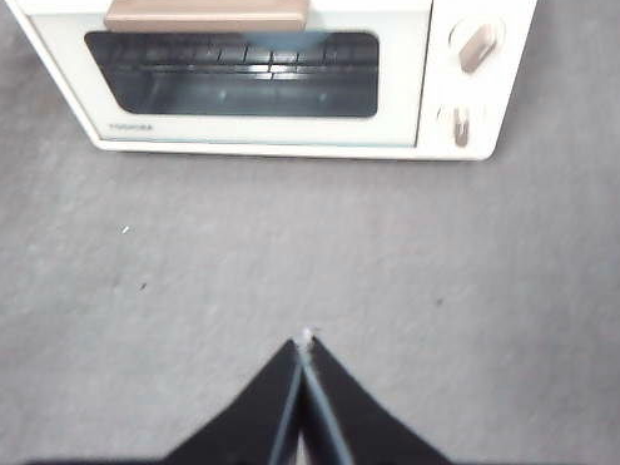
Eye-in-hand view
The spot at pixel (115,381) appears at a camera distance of 43.5cm.
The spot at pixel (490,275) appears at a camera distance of 46.0cm.
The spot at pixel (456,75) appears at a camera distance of 41.3cm.
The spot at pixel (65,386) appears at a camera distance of 43.5cm.
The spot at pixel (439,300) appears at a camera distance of 45.2cm.
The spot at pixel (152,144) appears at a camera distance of 51.9cm.
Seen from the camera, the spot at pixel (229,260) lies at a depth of 48.5cm.
